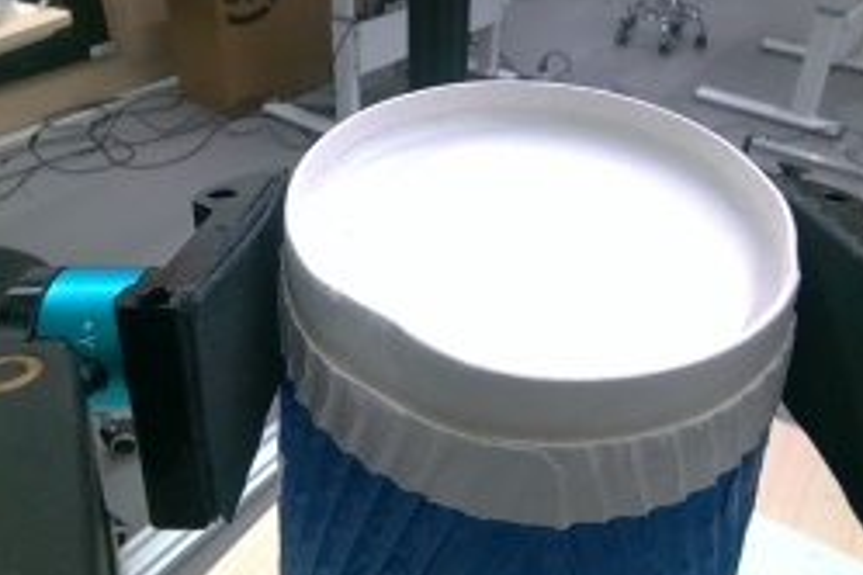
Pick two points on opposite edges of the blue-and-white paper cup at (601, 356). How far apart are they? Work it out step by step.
Real size: about 5.3 cm
Edges: (289, 356), (785, 356)
Apparent size = 785 - 289 = 496 px
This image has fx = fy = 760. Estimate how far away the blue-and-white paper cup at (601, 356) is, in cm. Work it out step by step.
Distance from the camera = focal length * real size / apparent size = 760 * 5.3 / 496 = 8.1 cm
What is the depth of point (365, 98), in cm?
239.5
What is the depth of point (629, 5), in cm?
341.3
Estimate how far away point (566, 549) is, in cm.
7.1
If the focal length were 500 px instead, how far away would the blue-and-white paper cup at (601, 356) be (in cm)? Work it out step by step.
Distance from the camera = focal length * real size / apparent size = 500 * 5.3 / 496 = 5.3 cm
